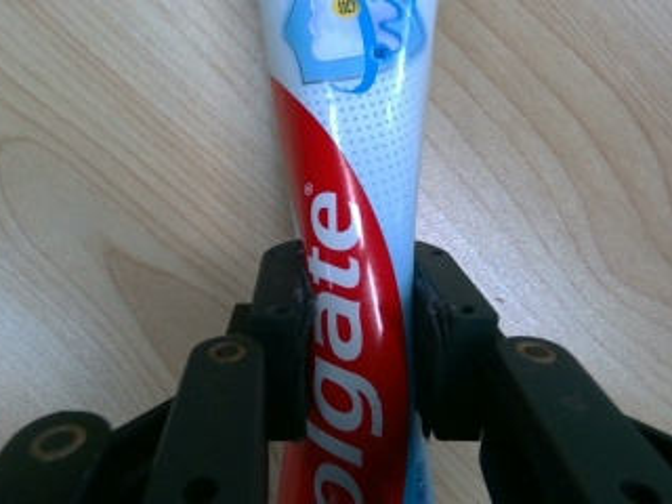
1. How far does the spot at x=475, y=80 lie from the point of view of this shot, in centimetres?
13cm
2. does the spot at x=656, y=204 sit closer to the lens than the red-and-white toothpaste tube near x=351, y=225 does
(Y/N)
N
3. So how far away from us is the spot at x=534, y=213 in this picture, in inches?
5in
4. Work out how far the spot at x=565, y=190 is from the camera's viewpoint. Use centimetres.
13cm
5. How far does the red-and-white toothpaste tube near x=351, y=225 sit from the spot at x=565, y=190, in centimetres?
8cm
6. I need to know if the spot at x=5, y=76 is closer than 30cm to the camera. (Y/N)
Y
